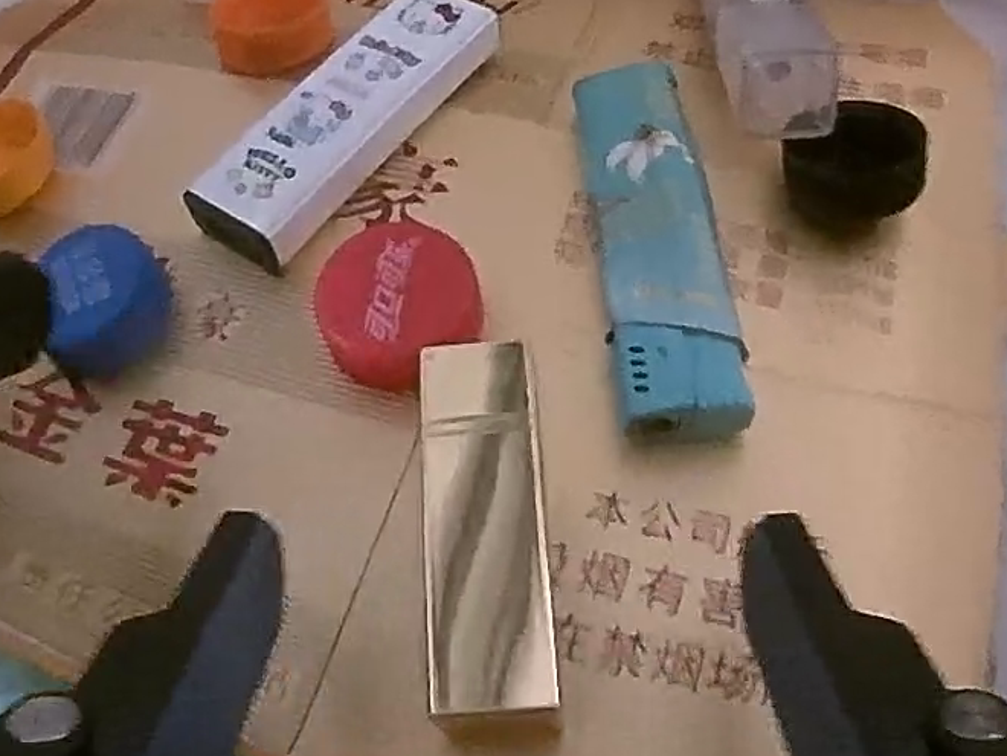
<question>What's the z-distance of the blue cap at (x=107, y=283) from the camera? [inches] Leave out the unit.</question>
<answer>6.7</answer>
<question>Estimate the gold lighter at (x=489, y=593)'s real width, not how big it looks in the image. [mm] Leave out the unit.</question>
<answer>18</answer>
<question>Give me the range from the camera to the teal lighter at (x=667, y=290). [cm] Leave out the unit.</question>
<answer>16.1</answer>
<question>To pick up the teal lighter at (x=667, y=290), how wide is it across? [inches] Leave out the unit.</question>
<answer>0.8</answer>
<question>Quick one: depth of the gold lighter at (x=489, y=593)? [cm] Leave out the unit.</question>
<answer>12.9</answer>
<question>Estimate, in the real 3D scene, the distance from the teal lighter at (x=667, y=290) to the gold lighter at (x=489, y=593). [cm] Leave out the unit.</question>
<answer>6.1</answer>
